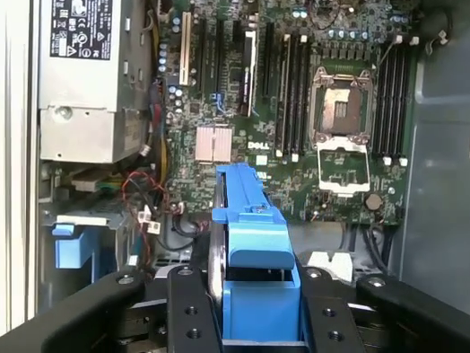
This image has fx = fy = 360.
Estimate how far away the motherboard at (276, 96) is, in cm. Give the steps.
Real span ≈ 30.6 cm
Opposite edges: (166, 91), (409, 104)
Apparent span = sqrt((409 - 166)^2 + (104 - 91)^2) = 243 px
Depth = focal length * real span / apparent span = 360 * 30.6 / 243 = 45.3 cm
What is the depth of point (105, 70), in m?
0.298
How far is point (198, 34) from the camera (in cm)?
43.9
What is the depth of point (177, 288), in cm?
10.4
